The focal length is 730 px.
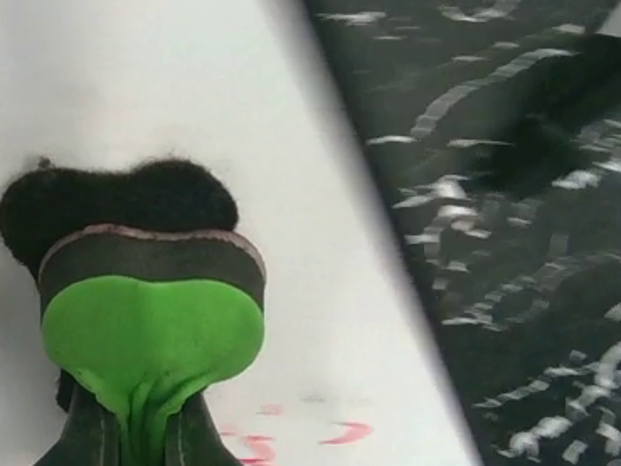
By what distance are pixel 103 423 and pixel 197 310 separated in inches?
0.92

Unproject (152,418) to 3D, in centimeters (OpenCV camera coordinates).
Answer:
(-2.6, 3.1, 11.7)

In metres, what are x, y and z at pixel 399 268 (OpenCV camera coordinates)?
(0.036, 0.016, 0.323)

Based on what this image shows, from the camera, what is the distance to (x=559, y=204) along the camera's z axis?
34.8cm

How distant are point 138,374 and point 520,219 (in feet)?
0.84

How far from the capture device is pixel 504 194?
337 millimetres

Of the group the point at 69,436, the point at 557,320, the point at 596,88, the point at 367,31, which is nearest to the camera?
the point at 69,436

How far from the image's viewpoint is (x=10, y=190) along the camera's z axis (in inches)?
4.17

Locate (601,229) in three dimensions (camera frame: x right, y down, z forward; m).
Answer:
(0.126, 0.000, 0.358)

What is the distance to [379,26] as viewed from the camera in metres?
0.30

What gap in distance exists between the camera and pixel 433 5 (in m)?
0.31

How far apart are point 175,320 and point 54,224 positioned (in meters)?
0.03

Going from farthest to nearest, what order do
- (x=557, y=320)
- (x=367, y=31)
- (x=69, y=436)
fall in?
(x=557, y=320)
(x=367, y=31)
(x=69, y=436)

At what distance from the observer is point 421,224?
324 mm

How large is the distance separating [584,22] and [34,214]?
0.29 metres

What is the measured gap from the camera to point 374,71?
307 mm

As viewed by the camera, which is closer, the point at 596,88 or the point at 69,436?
the point at 69,436

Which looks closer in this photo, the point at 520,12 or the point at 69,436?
the point at 69,436

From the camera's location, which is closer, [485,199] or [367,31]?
[367,31]

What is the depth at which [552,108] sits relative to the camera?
1.087ft

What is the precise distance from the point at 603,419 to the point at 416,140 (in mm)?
169

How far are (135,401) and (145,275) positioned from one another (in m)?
0.02

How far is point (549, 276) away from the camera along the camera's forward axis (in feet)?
1.15
